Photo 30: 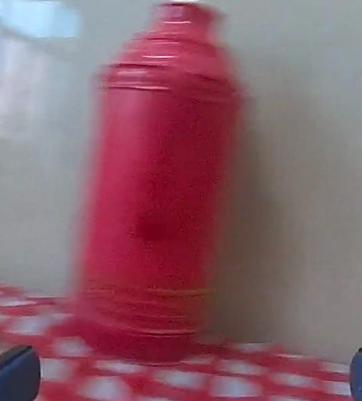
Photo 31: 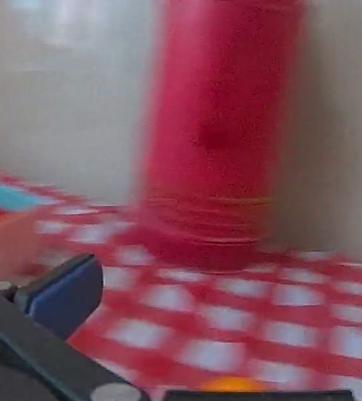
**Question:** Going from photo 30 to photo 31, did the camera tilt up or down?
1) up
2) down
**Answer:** 2

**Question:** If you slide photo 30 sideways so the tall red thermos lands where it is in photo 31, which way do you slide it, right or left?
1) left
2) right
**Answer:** 2

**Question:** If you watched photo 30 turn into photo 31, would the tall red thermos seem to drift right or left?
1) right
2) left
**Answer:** 1

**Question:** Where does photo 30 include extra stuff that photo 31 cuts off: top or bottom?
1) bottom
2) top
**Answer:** 2

